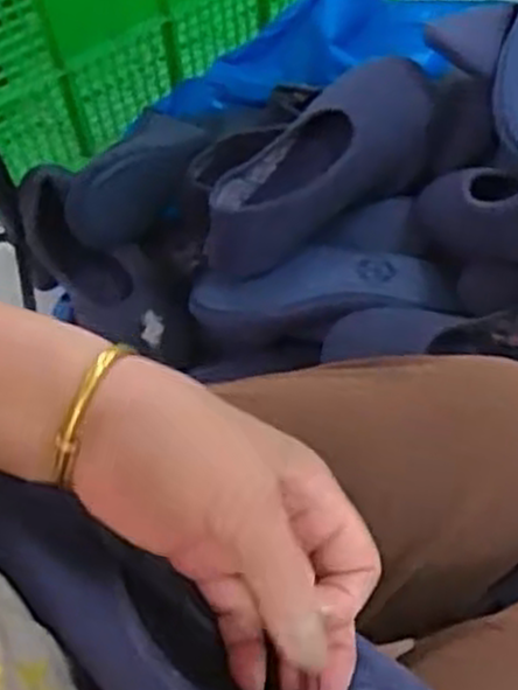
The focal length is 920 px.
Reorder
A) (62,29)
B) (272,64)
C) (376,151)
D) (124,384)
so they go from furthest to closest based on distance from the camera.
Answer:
(272,64) > (62,29) > (376,151) > (124,384)

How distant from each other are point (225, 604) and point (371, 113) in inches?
22.22

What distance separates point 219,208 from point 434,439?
0.433 metres

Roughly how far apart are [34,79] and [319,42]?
34.5 cm

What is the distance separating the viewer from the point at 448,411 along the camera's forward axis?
0.435 meters

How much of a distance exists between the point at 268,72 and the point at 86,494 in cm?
90.6

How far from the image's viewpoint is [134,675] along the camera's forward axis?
335 mm

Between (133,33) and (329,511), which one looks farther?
(133,33)

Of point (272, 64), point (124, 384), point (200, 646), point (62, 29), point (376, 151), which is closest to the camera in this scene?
point (124, 384)

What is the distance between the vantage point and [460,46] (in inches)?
31.23

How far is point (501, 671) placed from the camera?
14.80 inches

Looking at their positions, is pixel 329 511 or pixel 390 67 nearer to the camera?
pixel 329 511

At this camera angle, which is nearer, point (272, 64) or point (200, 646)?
point (200, 646)

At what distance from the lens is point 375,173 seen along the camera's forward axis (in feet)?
2.748

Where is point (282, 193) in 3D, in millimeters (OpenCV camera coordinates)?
(22, -135, 823)

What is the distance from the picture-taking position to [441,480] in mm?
427

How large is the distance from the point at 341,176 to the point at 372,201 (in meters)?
0.044

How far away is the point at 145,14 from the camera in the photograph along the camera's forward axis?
1.100 metres

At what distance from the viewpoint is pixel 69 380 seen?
1.072 ft

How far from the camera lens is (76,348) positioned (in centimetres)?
32.9

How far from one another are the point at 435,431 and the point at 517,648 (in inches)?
4.11

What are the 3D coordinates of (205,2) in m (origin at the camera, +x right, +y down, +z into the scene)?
(-0.065, -0.424, 1.155)

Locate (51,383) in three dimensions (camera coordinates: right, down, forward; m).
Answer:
(-0.073, 0.014, 0.327)
